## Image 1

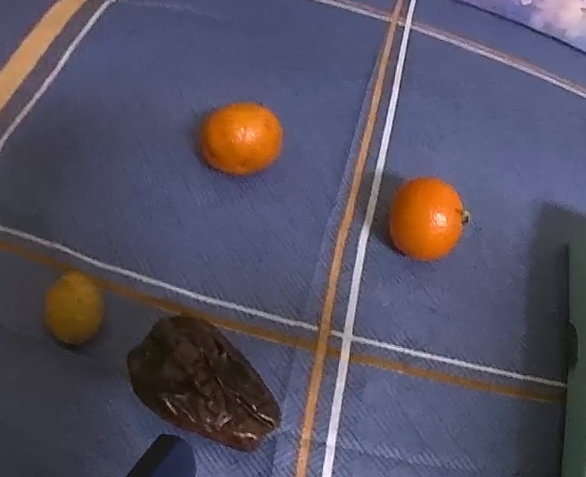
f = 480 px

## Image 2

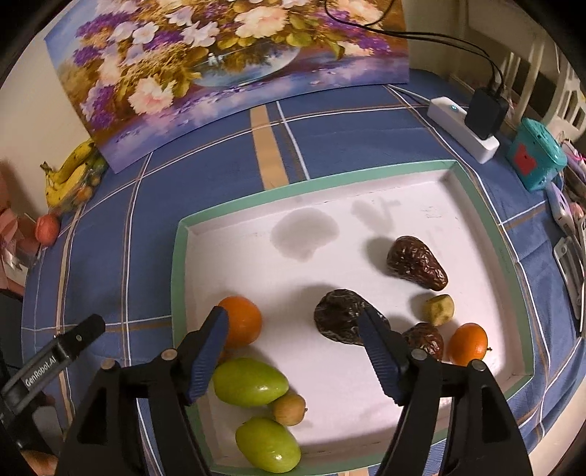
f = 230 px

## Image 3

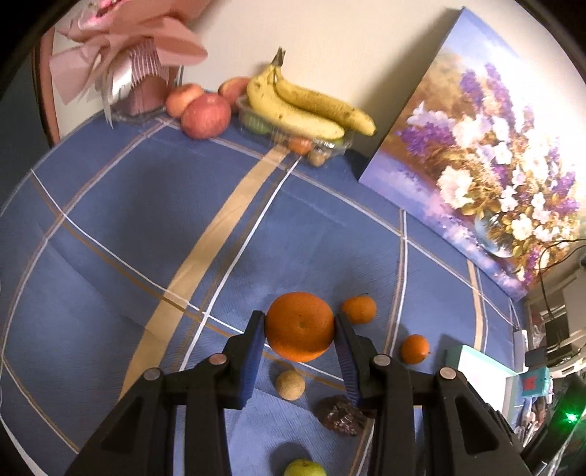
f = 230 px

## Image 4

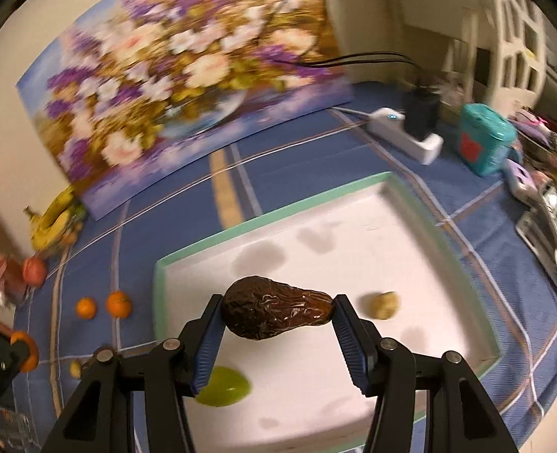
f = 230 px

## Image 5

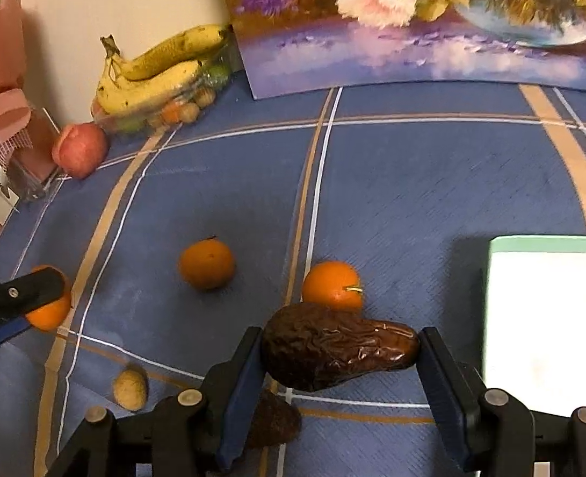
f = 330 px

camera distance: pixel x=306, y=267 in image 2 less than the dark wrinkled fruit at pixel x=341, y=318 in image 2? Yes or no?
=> no
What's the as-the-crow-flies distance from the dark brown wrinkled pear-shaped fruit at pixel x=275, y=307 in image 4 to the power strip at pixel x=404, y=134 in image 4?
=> 303 millimetres
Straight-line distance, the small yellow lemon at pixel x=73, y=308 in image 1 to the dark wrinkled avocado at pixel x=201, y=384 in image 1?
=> 59 millimetres
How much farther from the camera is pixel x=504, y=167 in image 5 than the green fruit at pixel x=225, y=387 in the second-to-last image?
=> 51 millimetres
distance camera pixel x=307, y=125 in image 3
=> 280 millimetres
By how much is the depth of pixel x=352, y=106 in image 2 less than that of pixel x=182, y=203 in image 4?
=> 63 millimetres
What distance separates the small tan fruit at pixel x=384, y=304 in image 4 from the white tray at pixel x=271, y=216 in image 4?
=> 142 millimetres
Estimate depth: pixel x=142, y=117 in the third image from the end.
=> 259 millimetres
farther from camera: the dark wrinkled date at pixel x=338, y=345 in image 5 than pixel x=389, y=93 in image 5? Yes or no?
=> no
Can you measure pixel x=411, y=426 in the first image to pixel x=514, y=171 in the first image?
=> 151 millimetres
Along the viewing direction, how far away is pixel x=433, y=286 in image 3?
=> 292 millimetres
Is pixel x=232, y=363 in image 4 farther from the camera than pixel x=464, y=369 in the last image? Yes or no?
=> yes
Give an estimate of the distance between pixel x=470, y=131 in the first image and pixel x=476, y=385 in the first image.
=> 144 millimetres
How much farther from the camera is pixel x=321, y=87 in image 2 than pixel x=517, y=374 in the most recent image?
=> 161 millimetres
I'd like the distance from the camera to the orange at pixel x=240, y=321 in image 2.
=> 147 millimetres
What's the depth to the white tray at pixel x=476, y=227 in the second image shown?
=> 166 millimetres
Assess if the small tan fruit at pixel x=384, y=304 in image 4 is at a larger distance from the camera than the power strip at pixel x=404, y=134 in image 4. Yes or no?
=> no
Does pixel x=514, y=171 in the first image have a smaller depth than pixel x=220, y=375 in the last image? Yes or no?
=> no
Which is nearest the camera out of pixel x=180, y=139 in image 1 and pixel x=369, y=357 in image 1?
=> pixel x=369, y=357 in image 1
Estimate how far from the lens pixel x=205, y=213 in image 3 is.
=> 229 millimetres
